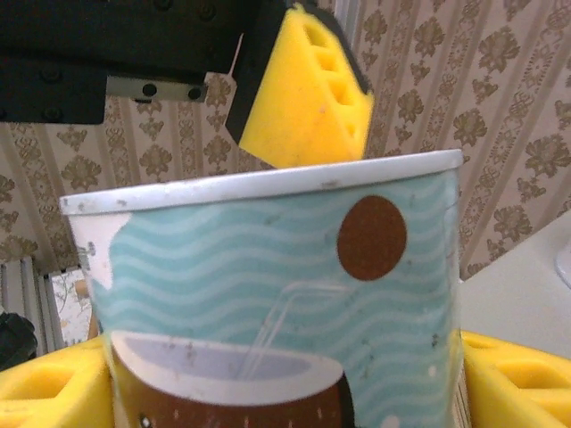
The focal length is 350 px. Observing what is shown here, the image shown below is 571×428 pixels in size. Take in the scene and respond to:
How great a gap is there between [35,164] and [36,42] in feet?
2.045

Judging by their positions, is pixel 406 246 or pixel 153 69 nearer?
pixel 406 246

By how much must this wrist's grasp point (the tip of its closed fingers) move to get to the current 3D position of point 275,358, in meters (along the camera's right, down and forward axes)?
(-0.003, -0.014, -0.041)

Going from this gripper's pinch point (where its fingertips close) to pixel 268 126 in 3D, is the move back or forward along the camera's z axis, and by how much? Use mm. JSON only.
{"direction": "forward", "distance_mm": 39}

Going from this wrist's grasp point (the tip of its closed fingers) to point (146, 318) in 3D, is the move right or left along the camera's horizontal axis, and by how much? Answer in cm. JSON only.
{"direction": "left", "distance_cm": 2.3}

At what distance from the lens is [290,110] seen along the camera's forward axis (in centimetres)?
12.1

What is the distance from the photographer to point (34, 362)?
71 mm

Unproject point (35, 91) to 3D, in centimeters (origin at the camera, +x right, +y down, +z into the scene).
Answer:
(-8.2, -4.0, 11.1)

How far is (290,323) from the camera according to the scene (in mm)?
52

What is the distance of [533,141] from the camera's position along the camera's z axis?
0.576 m

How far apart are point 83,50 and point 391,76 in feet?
2.518

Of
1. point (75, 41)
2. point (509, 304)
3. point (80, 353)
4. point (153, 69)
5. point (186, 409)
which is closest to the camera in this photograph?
point (186, 409)

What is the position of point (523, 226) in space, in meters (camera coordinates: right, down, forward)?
(0.425, 0.022, 0.623)

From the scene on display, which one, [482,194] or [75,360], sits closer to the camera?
[75,360]

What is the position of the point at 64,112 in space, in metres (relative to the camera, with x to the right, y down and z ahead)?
(-0.078, -0.035, 0.120)

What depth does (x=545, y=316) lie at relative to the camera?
0.184m

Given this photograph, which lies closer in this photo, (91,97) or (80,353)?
(80,353)

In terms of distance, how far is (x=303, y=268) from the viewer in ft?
0.168

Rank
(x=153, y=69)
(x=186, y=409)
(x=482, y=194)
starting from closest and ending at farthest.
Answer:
(x=186, y=409) < (x=153, y=69) < (x=482, y=194)

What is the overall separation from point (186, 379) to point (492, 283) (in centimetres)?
20.2

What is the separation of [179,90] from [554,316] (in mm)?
221

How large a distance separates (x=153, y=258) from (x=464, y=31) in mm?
742

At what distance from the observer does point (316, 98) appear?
111 mm

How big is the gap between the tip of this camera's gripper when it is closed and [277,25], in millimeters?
105

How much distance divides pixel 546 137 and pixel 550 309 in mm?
495

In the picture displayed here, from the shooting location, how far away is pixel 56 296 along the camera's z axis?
604mm

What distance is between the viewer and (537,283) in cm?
20.6
